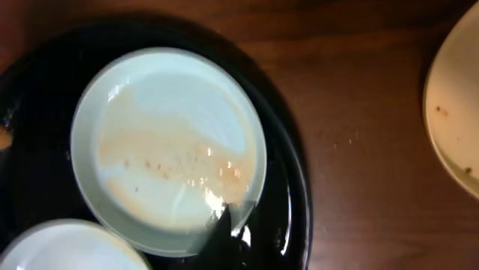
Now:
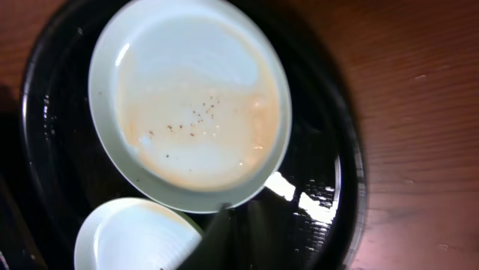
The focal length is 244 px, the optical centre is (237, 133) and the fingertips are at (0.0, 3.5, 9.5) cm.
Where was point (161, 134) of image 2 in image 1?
[137, 167]
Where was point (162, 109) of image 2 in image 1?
[144, 146]
